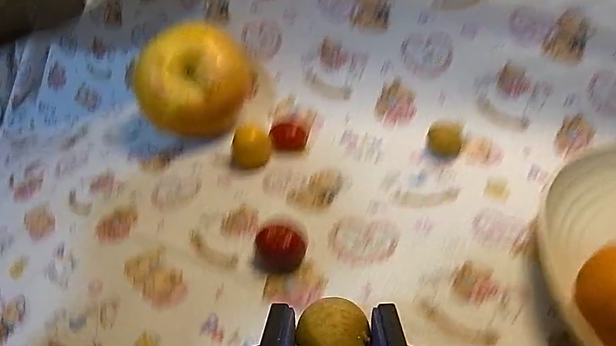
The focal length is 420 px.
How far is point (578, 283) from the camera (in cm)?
15.2
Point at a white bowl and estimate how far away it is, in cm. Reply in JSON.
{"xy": [579, 185], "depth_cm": 21.5}
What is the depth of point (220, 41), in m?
0.282
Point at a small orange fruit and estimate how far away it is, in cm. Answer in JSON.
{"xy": [251, 145], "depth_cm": 26.7}
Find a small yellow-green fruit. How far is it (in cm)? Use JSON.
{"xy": [334, 336], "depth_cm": 11.9}
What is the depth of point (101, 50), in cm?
37.7
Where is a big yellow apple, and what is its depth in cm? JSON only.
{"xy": [193, 79], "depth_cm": 27.7}
